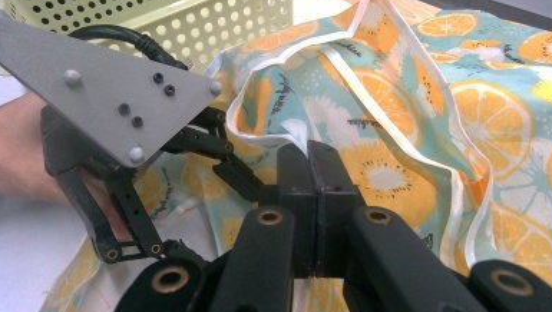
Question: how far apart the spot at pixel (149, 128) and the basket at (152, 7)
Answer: 39.2cm

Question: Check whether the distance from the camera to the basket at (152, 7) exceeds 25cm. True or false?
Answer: True

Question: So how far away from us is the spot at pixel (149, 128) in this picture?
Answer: 14.6cm

